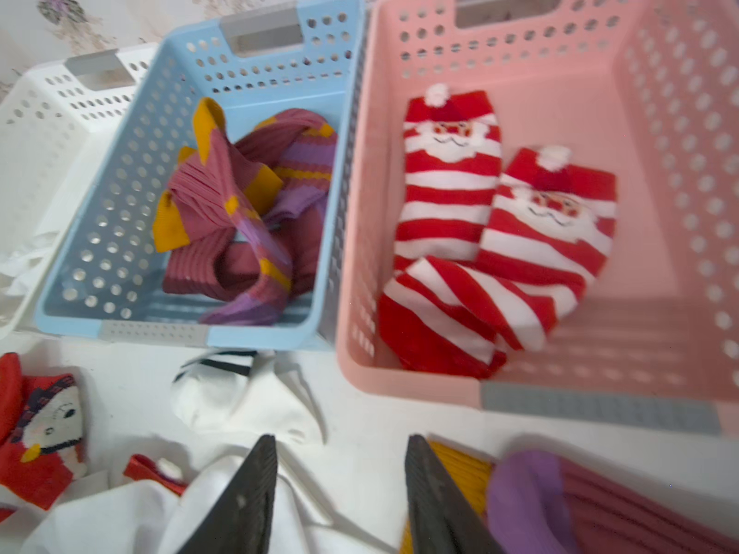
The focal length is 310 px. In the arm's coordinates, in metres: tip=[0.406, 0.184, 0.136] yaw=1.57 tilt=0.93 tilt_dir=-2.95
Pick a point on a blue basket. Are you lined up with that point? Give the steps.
Blue basket: pixel (118, 191)
Where the gripper would land if it went straight down: (383, 442)
Gap right in the picture ≈ -0.211 m
Gap up in the picture ≈ 0.180 m
Picture right, in the arm's axes = (cos(yaw), sin(yaw)) = (cos(1.57), sin(1.57)) = (0.001, 1.000)
Picture up, in the arm's axes = (-sin(yaw), cos(yaw)) = (-1.000, 0.001)
Move = gap right * picture right + gap up * picture up = -0.211 * (0.001, 1.000) + 0.180 * (-1.000, 0.001) = (-0.180, -0.211) m
Target = tip + move = (0.406, 0.184) + (-0.180, -0.211) = (0.226, -0.027) m
Length of the move = sqrt((-0.180)^2 + (-0.211)^2) = 0.277 m
Lined up (within 0.02 m)? 0.277 >= 0.02, so no
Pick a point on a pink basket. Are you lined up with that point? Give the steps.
Pink basket: pixel (680, 191)
Where the gripper would land if it went straight down: (383, 442)
Gap right in the picture ≈ 0.203 m
Gap up in the picture ≈ 0.139 m
Picture right, in the arm's axes = (cos(yaw), sin(yaw)) = (cos(1.57), sin(1.57)) = (0.001, 1.000)
Picture up, in the arm's axes = (-sin(yaw), cos(yaw)) = (-1.000, 0.001)
Move = gap right * picture right + gap up * picture up = 0.203 * (0.001, 1.000) + 0.139 * (-1.000, 0.001) = (-0.139, 0.203) m
Target = tip + move = (0.406, 0.184) + (-0.139, 0.203) = (0.267, 0.387) m
Length of the move = sqrt((-0.139)^2 + 0.203^2) = 0.246 m
Lined up (within 0.02 m)? 0.246 >= 0.02, so no
